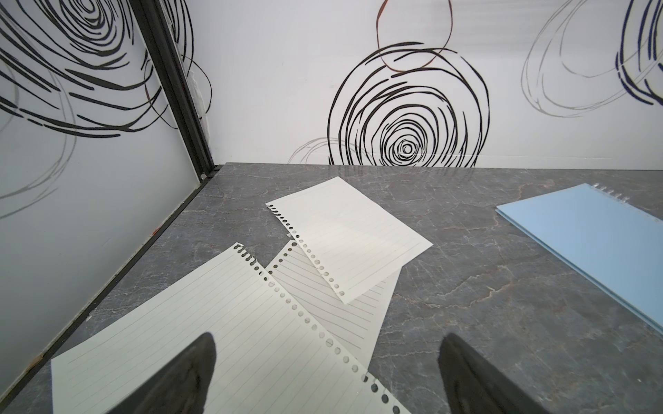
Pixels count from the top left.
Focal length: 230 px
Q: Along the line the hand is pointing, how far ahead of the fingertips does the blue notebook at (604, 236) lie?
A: Roughly 0.189 m
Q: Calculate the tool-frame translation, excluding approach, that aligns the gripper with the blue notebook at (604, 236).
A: 0.354 m to the right, 0.075 m down
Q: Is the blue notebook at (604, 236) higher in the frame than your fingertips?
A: Yes
